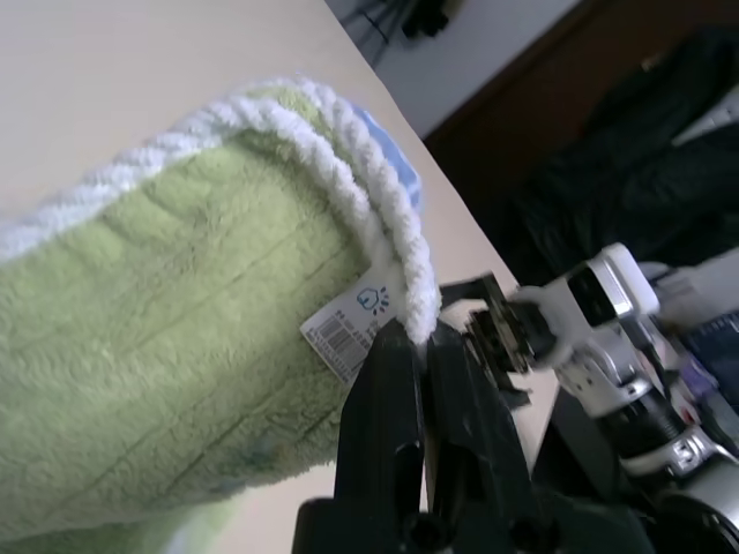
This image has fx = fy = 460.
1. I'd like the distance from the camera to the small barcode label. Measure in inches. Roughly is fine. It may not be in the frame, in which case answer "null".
Around 5 inches.
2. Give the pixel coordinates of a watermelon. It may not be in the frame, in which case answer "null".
null
